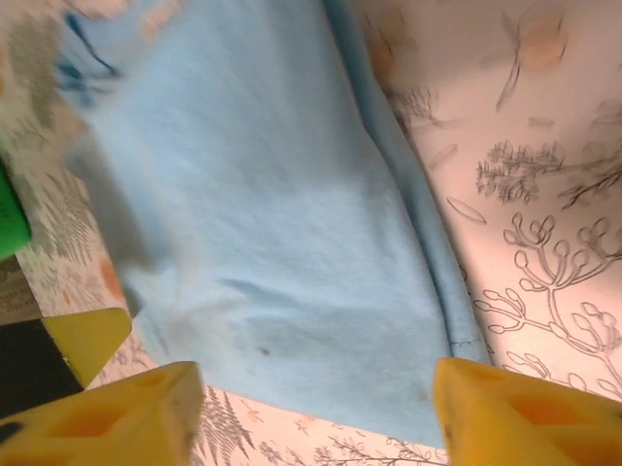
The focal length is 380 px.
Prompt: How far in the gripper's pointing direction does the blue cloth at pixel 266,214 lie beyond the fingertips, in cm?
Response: 7 centimetres

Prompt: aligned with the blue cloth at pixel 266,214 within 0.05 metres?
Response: yes

